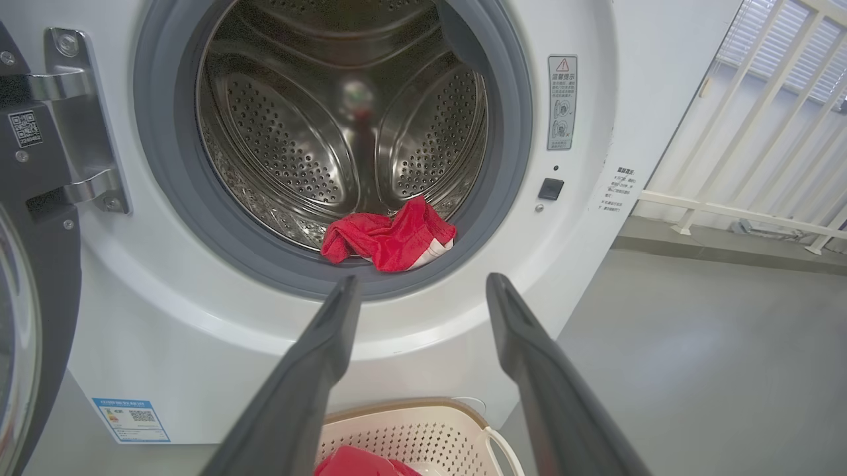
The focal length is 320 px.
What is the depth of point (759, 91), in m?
1.073
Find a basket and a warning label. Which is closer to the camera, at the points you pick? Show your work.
Basket: at (431, 434), depth ≈ 45.8 cm
Warning label: at (563, 63), depth ≈ 26.1 cm
Comparison: 26.1 < 45.8
Answer: warning label
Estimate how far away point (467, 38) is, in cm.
26.1
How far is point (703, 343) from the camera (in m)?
0.865
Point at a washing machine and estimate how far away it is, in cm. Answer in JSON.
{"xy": [225, 121], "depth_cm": 52.4}
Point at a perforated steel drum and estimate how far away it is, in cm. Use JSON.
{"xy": [342, 96], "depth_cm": 56.5}
